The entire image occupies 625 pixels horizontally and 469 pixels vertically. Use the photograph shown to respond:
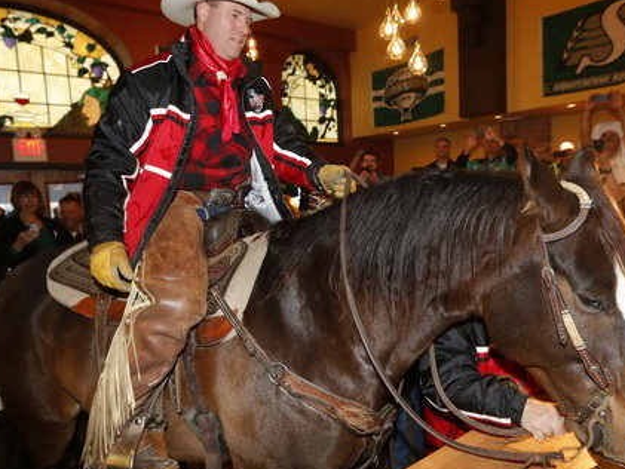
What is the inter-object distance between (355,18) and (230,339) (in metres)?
12.0

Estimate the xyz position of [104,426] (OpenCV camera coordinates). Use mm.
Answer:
(-730, 676, 1474)

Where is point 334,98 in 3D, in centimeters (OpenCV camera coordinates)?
(65, -396, 1287)

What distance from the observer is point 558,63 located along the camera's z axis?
28.3ft

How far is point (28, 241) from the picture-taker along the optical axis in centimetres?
495

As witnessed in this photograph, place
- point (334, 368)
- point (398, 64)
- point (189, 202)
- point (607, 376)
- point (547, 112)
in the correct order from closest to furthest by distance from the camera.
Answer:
point (607, 376) → point (334, 368) → point (189, 202) → point (547, 112) → point (398, 64)

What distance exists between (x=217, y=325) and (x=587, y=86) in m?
9.19

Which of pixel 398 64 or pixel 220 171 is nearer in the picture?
pixel 220 171

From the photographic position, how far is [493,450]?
52.4 inches

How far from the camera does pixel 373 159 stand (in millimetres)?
5731

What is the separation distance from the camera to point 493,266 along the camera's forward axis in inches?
47.2

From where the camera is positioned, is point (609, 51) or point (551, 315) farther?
point (609, 51)

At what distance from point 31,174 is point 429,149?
382 inches

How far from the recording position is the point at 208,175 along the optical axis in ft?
6.36

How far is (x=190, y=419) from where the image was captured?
1.50 meters

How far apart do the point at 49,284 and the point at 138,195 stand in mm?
725

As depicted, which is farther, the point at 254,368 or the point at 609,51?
the point at 609,51

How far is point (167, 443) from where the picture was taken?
1636mm

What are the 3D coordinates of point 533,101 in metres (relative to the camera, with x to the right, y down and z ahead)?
(4.59, -2.74, 9.13)

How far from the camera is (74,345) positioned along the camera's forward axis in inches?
75.7

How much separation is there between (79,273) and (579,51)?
9487 mm

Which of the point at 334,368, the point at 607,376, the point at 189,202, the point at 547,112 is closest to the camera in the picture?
the point at 607,376

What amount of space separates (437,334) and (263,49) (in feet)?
35.0
